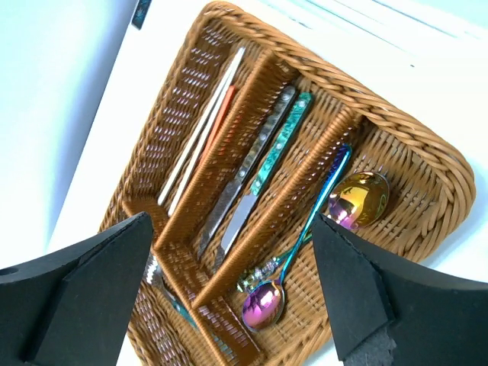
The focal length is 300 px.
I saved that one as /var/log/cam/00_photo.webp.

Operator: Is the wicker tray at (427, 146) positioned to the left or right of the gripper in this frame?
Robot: right
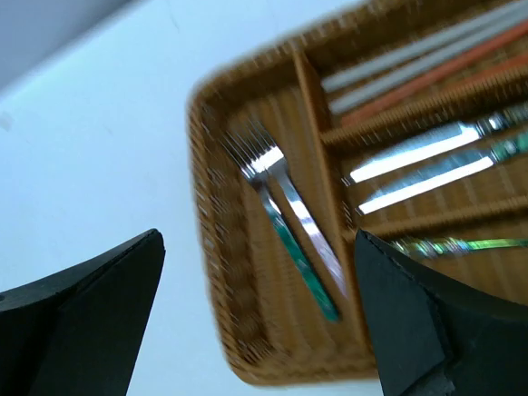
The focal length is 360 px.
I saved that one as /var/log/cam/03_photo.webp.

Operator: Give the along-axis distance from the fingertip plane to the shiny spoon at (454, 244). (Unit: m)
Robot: 0.08
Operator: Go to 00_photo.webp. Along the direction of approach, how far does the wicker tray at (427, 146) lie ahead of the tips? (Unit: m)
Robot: 0.06
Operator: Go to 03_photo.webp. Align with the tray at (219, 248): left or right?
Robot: left
